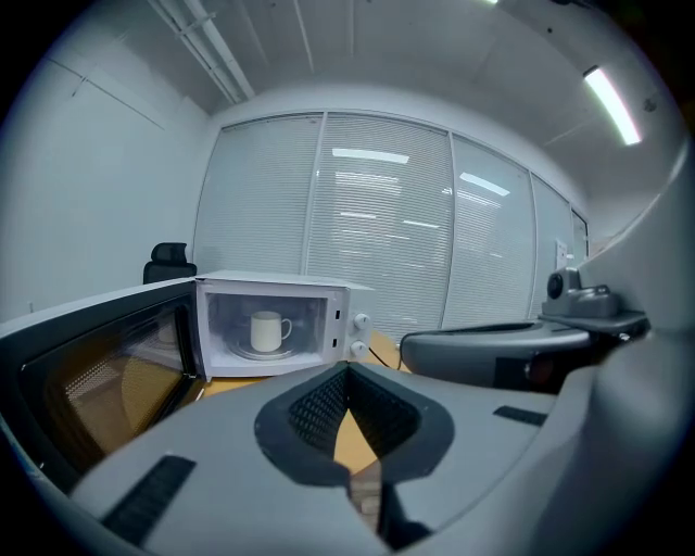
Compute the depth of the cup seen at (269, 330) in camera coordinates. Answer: Somewhere near 41.1 cm.
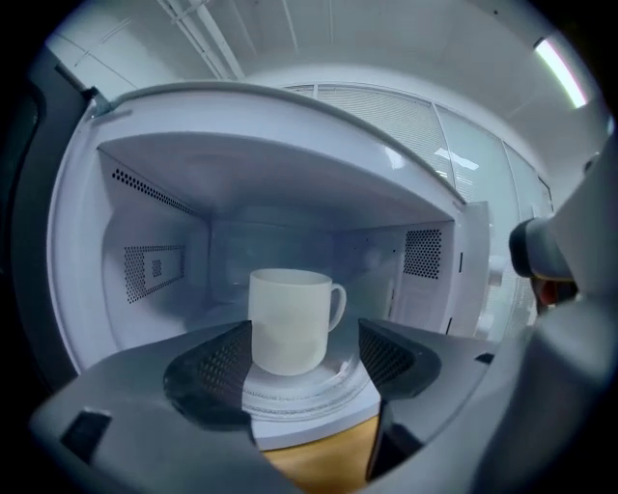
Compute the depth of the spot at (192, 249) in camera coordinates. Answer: Somewhere near 23.6 cm.
